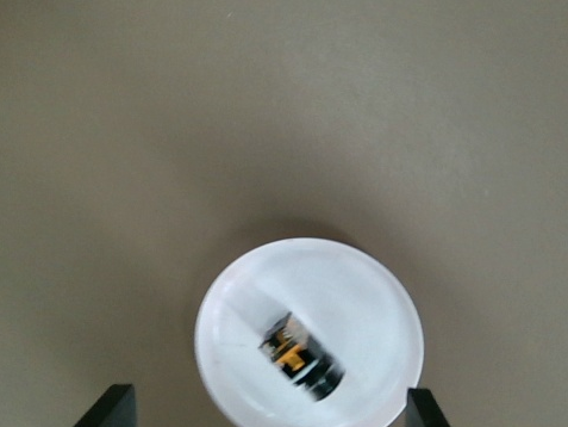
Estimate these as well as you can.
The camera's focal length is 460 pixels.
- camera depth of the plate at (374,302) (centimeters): 36.3
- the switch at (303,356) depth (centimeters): 34.9
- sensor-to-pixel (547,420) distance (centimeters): 36.3
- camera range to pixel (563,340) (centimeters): 35.3
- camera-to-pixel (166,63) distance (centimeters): 36.9
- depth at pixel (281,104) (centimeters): 36.1
